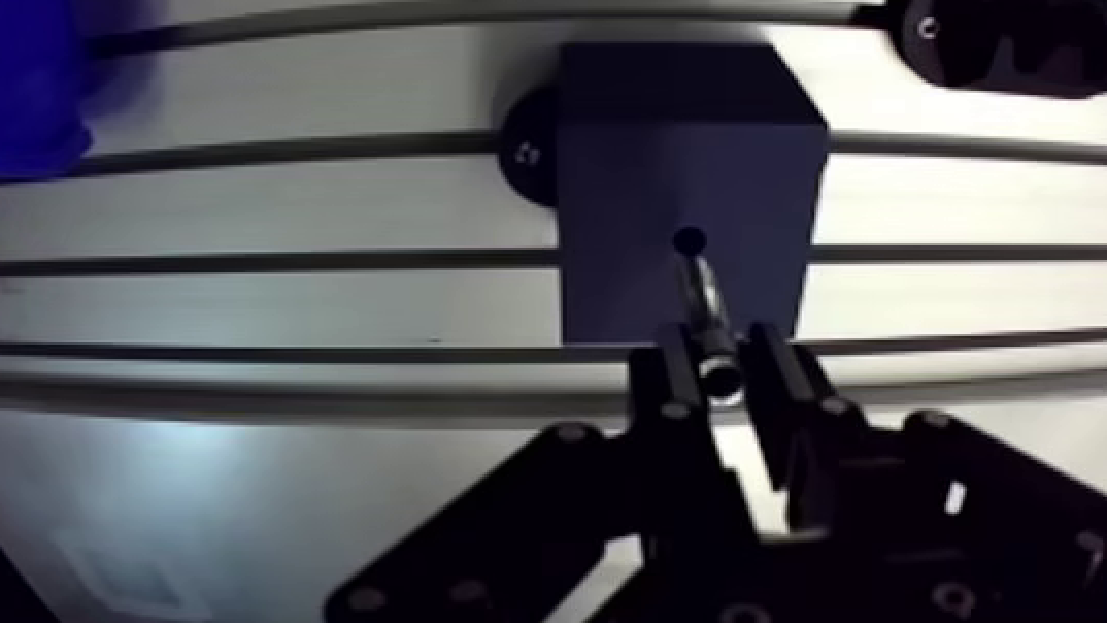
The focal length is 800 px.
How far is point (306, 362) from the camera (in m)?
0.342
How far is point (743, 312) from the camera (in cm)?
23.9
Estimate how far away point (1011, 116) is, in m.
0.275
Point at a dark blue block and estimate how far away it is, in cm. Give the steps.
Pixel: (691, 139)
Edges: (559, 192), (817, 192)
Apparent span = 817 - 559 = 258 px
Physical span ≈ 7.2 cm
Distance = focal length · physical span / apparent span = 800 · 7.2 / 258 = 22.3 cm
